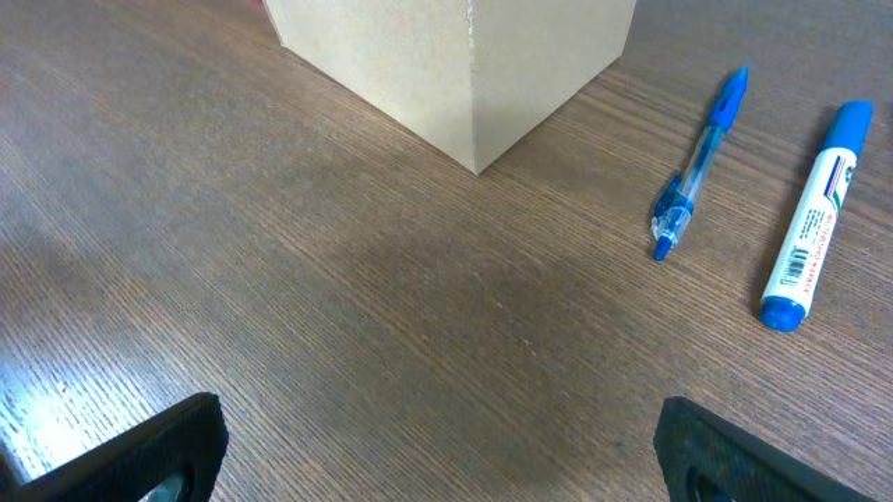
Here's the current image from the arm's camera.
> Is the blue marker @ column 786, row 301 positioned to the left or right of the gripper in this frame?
right
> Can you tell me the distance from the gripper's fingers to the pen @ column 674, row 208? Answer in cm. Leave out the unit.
17.1
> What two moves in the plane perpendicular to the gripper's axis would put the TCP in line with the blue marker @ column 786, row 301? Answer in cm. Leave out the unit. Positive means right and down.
(13.6, 2.2)
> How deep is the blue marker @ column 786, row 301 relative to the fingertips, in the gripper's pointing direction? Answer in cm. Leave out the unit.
8.2
